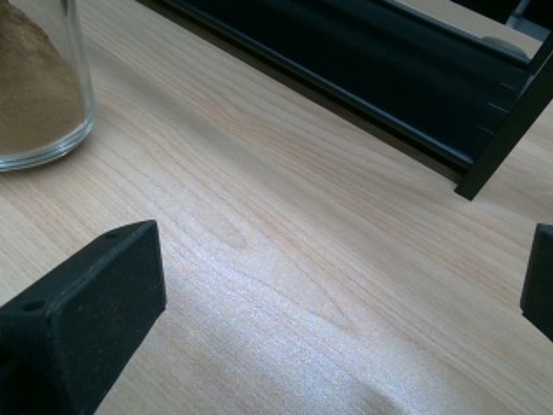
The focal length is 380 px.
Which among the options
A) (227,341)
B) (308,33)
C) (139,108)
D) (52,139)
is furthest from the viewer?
(308,33)

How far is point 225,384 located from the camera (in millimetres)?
104

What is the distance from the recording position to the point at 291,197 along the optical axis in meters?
0.159

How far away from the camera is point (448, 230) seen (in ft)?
0.532

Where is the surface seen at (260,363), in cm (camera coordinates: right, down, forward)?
(-0.5, 4.5, 10.9)

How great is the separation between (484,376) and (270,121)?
0.146 meters

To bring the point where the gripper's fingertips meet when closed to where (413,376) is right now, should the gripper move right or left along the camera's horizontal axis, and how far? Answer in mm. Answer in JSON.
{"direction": "right", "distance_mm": 24}

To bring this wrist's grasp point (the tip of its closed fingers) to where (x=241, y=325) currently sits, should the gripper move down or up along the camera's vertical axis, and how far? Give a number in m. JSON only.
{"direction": "down", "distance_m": 0.030}

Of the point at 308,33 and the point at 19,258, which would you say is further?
the point at 308,33

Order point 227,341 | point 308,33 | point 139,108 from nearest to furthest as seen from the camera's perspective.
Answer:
point 227,341, point 139,108, point 308,33

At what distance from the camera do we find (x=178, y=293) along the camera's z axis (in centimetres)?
12.1

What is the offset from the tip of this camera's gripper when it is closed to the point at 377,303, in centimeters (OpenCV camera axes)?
(1.7, 2.7, 1.9)

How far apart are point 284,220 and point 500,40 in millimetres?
374

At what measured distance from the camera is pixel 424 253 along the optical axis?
0.493 ft

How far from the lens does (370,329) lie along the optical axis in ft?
0.401

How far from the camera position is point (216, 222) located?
0.470 ft

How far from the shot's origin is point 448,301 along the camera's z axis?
0.135 meters

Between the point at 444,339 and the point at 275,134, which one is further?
the point at 275,134

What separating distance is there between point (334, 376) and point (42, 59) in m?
0.133

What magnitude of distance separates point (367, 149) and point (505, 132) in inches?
2.59

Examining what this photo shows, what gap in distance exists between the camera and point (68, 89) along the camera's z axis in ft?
0.452

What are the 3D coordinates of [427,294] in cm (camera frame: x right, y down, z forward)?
(5.6, 3.3, 13.6)

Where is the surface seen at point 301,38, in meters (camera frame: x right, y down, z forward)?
(0.017, -0.113, 0.251)

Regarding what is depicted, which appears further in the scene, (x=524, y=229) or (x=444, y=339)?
(x=524, y=229)

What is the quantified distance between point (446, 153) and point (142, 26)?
0.201m

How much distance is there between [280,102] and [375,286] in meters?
0.121

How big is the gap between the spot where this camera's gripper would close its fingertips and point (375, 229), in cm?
4.9
